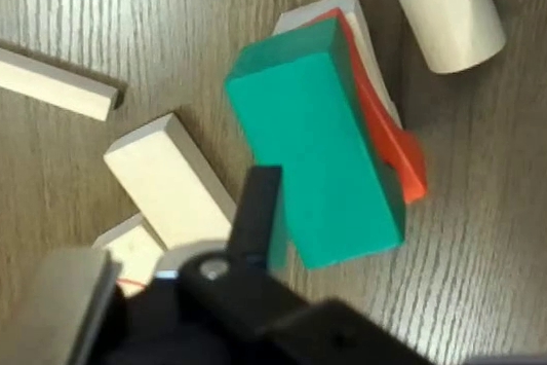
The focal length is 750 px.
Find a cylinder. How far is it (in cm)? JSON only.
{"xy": [446, 2], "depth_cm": 24.5}
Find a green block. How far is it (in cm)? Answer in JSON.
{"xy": [291, 92], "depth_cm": 19.2}
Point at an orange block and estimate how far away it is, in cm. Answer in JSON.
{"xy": [396, 146], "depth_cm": 22.3}
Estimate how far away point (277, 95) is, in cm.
19.3
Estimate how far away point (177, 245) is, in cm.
30.0
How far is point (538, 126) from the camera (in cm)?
29.6
